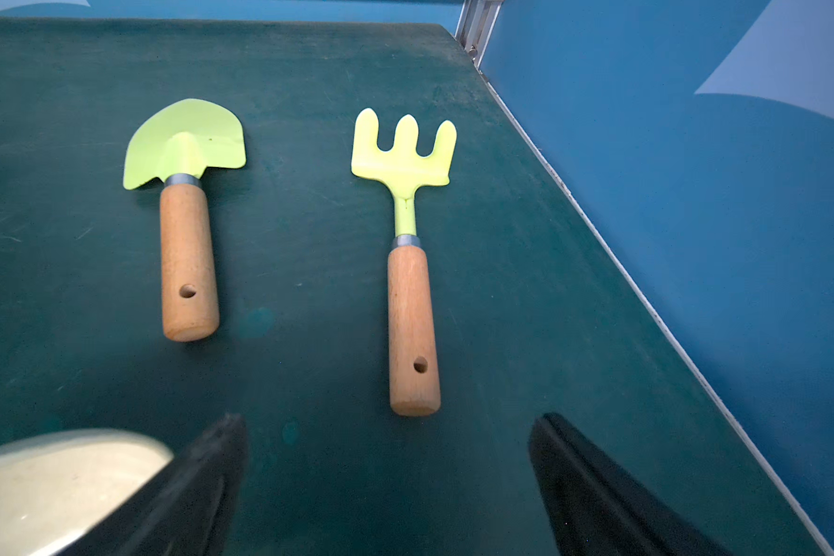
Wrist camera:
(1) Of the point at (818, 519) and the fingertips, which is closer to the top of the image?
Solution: The fingertips are nearer the top of the image than the point at (818, 519).
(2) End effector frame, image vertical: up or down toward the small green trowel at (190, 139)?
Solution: Judging by the wrist camera, the tool tip reaches alignment with the small green trowel at (190, 139) by moving up.
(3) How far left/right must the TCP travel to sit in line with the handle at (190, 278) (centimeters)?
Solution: The sideways correction needed to align the end effector with the handle at (190, 278) is 9.7 centimeters to the left.
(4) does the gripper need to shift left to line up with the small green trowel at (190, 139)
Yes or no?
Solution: yes
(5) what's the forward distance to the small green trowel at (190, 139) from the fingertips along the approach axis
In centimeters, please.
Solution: Along the gripper's pointing direction, the small green trowel at (190, 139) lies ahead of the fingertips by 16.6 centimeters.
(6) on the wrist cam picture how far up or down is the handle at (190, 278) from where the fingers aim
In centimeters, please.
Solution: In the wrist camera image, the vertical offset of the handle at (190, 278) from the gripper's pointing line is 0.9 centimeters up.
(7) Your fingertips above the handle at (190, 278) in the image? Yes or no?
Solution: No.
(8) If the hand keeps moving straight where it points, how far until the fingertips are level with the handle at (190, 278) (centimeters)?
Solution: Measured along the approach axis, the fingertips are short of the handle at (190, 278) by 7.4 centimeters.
